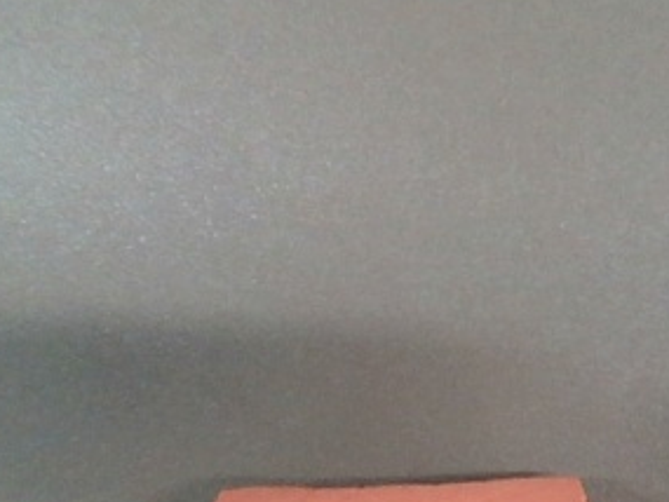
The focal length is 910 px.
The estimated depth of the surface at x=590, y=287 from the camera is 16.1 cm.
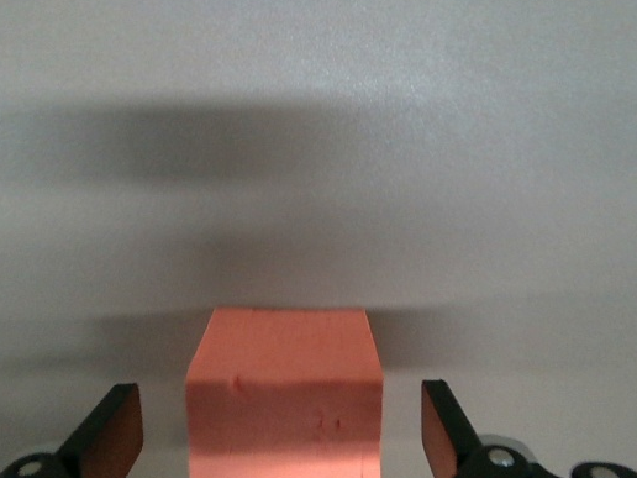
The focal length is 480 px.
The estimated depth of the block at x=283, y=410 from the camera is 14.7 cm.
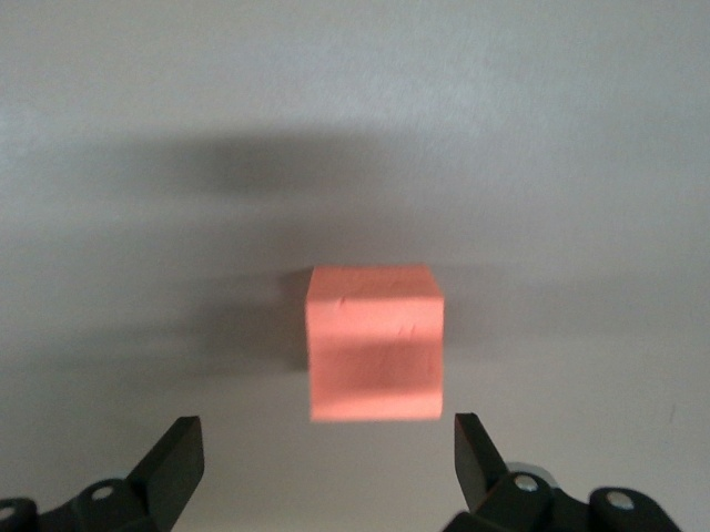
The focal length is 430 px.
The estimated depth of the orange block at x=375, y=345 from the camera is 19.8 cm.
